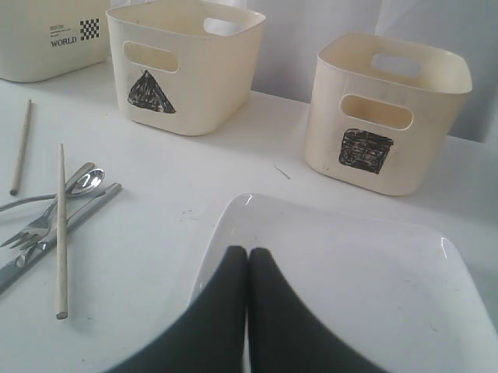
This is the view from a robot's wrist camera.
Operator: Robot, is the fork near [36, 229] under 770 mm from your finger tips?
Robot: Yep
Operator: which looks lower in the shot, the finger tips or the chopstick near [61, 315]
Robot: The chopstick near [61, 315]
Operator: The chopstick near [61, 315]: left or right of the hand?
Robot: left
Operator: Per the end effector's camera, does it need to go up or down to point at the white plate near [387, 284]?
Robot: down
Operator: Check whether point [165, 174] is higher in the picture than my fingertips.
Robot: Yep
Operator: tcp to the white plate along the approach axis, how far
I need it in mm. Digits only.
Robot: 196
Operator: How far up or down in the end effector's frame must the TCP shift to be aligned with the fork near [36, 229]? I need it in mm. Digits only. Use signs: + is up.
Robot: -107
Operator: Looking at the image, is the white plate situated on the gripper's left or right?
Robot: right
